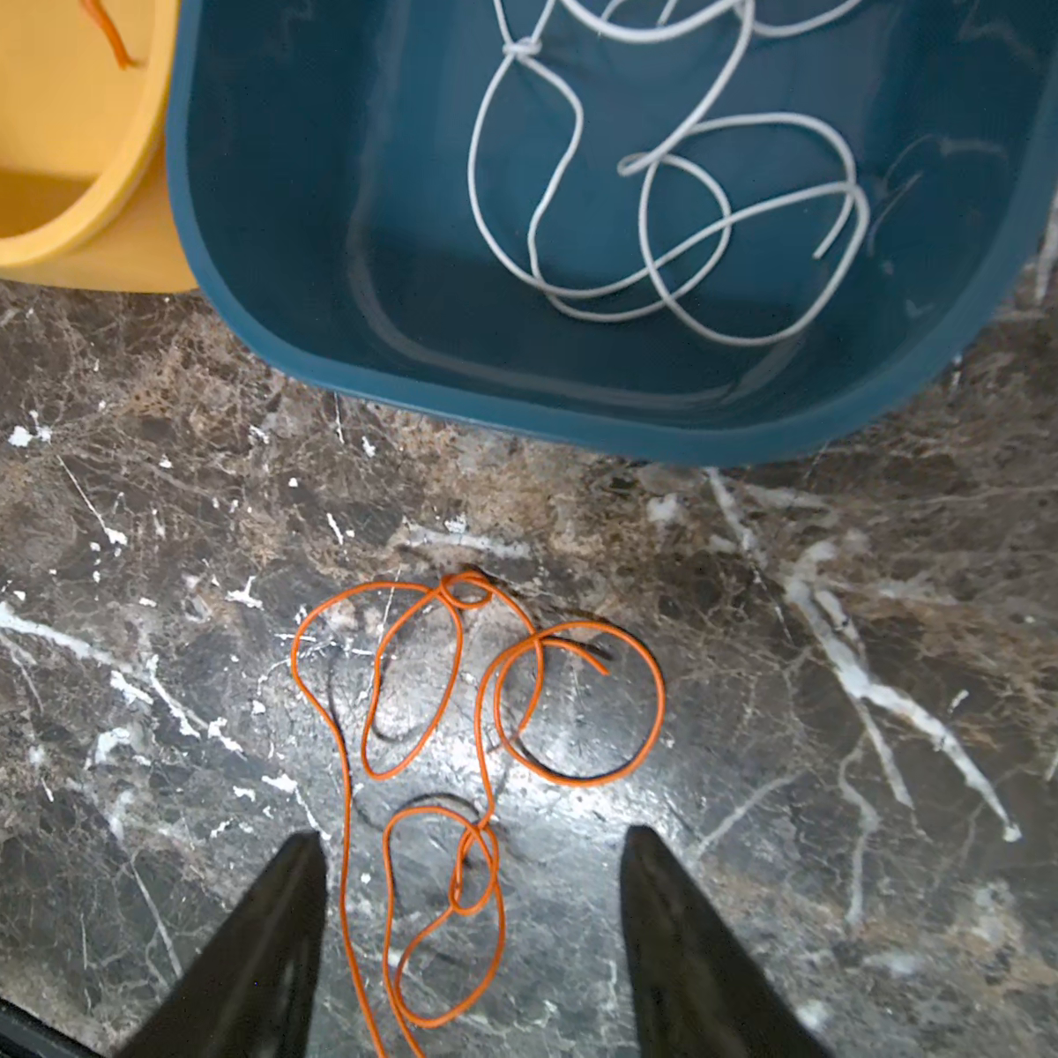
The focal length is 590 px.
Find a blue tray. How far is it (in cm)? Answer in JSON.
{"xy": [268, 229], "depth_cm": 14.9}
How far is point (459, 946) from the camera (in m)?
0.192
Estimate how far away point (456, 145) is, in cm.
17.4
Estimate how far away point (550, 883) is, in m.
0.183
